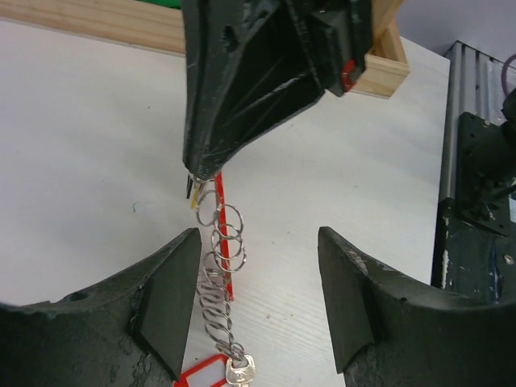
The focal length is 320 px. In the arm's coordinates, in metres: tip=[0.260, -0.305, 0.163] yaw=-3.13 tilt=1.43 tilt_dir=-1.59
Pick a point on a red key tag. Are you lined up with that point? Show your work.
Red key tag: at (208, 374)
Going straight down, the gripper lands at: (227, 301)
Gap right in the image: about -0.013 m
Gap up in the image: about -0.056 m
Image right, in the arm's axes = (cos(yaw), sin(yaw)) = (cos(-3.13), sin(-3.13)) = (-1.000, -0.012)
Image up, in the arm's axes = (-sin(yaw), cos(yaw)) = (0.012, -1.000)
Move = gap right * image right + gap up * image up = -0.013 * (-1.000, -0.012) + (-0.056) * (0.012, -1.000) = (0.012, 0.056) m
Target = tip + move = (0.260, -0.305) + (0.012, 0.056) = (0.272, -0.249) m
Distance to move = sqrt(0.012^2 + 0.056^2) = 0.057 m
Lined up (within 0.02 m)? 0.057 >= 0.02, so no
